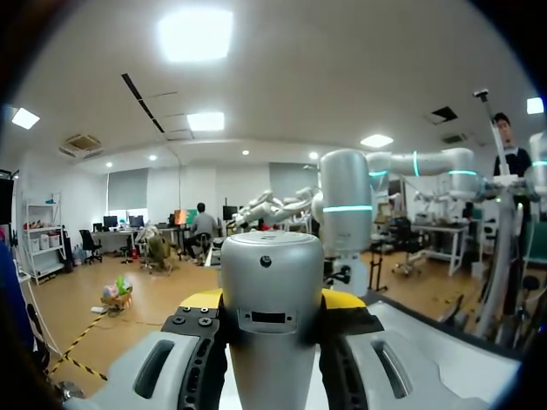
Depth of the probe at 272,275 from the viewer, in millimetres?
It's roughly 69 millimetres from the lens.
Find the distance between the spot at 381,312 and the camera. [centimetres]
45.6 centimetres, roughly.
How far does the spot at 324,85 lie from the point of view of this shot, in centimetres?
It's about 193.8 centimetres away.
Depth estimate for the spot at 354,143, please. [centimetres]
About 399.7 centimetres.
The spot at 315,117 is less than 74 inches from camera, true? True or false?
False.
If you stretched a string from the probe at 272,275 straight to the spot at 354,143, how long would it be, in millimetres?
It's about 4655 millimetres.
